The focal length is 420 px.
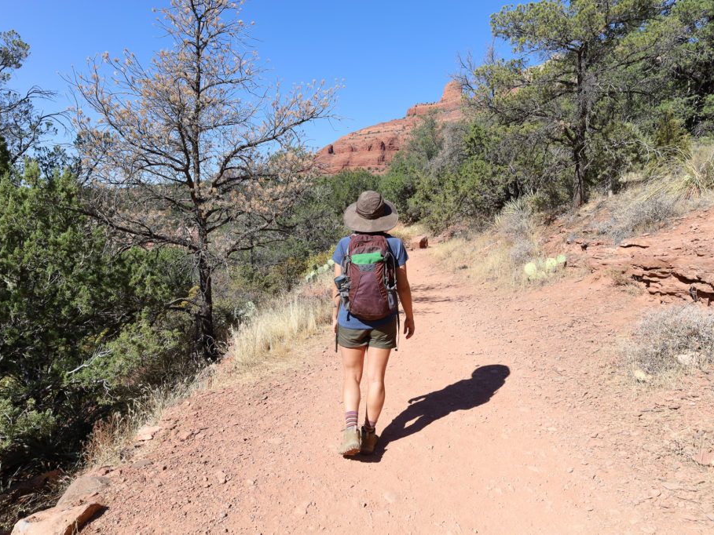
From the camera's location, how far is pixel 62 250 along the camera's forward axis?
5.53 m

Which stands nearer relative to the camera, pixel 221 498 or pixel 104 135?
pixel 221 498

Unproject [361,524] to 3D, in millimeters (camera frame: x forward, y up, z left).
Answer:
(2522, -1548, -31)

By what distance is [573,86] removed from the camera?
33.1 feet

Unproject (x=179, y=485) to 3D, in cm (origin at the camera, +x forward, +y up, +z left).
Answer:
(296, -152, 123)

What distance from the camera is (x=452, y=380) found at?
4472mm

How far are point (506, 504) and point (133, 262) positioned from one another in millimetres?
6210

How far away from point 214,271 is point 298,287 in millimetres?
4136

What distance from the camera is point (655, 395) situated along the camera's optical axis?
332 cm

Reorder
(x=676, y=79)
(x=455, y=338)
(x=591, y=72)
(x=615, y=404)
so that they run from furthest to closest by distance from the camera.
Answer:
(x=676, y=79) → (x=591, y=72) → (x=455, y=338) → (x=615, y=404)

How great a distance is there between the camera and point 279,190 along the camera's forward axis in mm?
6817

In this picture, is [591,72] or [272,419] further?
[591,72]

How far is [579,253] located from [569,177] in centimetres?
487

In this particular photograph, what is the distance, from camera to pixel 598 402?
348cm

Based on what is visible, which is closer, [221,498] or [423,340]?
[221,498]

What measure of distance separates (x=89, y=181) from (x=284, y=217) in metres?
2.92

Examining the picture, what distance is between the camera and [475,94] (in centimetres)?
1033

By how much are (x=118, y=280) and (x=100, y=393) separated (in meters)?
1.61

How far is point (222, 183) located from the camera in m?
7.12

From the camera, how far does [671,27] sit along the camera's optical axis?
880 cm

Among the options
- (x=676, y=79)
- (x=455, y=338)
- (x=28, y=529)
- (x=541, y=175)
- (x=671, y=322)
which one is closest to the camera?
(x=28, y=529)

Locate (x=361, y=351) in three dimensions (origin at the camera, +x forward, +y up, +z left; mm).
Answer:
(3094, -618, -38)

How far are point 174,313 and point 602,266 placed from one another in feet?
25.4
